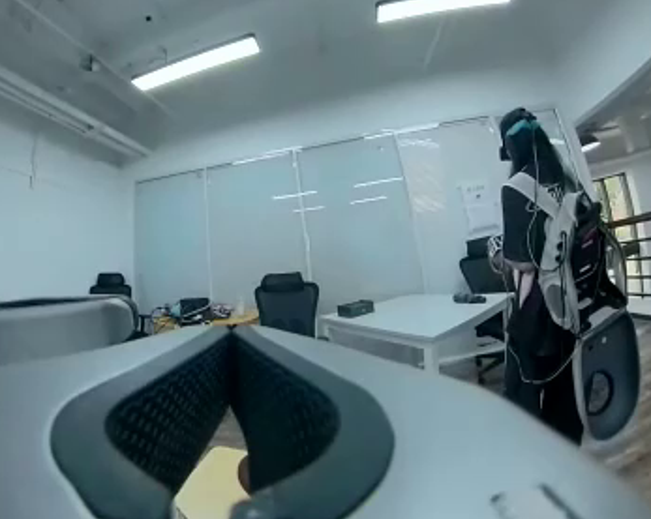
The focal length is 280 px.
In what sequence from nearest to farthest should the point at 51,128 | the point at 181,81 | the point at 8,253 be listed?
the point at 8,253, the point at 51,128, the point at 181,81

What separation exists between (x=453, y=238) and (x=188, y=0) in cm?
338.4

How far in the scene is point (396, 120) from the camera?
276.4 centimetres

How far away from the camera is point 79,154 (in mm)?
2237

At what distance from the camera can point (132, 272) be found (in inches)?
118.93

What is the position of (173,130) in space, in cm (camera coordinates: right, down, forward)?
(-186.7, -160.4, 295.4)

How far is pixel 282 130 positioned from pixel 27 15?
2834 mm

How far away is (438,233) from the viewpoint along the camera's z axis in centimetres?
273.1

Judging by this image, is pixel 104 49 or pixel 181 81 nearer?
pixel 104 49

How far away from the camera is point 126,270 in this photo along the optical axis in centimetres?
295.9

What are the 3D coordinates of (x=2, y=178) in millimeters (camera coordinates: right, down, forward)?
(-2772, -545, 1383)

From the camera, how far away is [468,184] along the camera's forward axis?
8.877ft

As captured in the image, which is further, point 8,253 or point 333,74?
point 333,74

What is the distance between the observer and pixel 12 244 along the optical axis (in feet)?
5.089

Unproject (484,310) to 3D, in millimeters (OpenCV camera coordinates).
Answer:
(908, 308, 1660)

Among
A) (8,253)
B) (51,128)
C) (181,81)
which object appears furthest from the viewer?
(181,81)

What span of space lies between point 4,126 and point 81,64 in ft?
3.620

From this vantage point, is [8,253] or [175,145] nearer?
[8,253]

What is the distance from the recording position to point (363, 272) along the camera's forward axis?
279.2 centimetres

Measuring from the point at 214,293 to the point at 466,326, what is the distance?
233.8cm

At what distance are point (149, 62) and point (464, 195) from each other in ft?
11.882

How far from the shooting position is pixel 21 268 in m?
1.663

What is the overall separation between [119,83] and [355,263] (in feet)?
10.907
